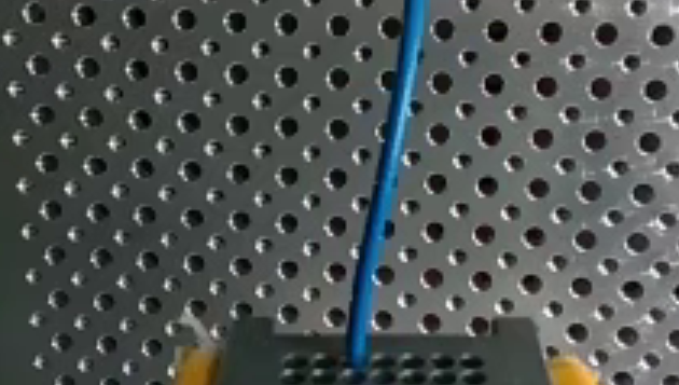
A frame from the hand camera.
(1) Is the point at 373,59 out past 60 cm from the camera?
Solution: no
(2) Estimate the camera's range to the point at 457,325. Measure in cm. Leave out the unit.
Solution: 40.1
(3) How far from the camera would you say the point at 457,101 is in cm? Leave out the unit.
Solution: 37.6
(4) How far is it from the point at 292,56 over to the point at 130,263 in cm? Leave out the unit.
Solution: 11.3
(5) the depth at the point at 677,43 in cm? Leave out the unit.
Solution: 35.9
(6) What distance is the point at 292,56 from the camera at in cm? Leave out the unit.
Solution: 38.1
